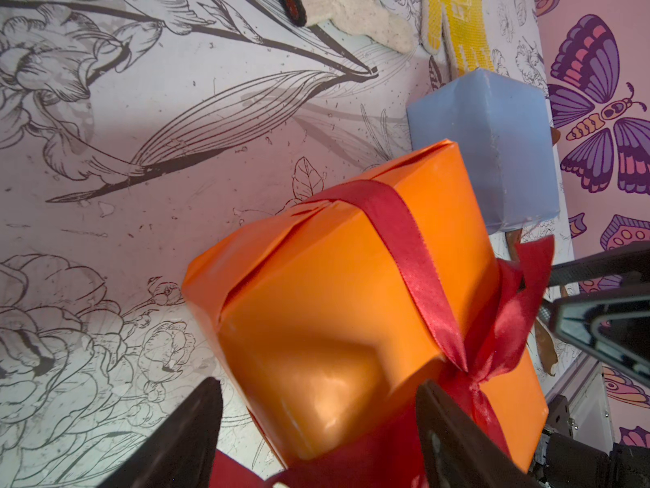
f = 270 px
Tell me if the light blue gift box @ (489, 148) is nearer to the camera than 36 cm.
Yes
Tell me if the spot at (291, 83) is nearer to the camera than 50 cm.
Yes
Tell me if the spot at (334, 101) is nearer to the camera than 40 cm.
Yes
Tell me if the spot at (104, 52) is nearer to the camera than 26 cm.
Yes
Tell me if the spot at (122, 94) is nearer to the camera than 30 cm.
Yes
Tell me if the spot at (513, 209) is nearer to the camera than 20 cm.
No
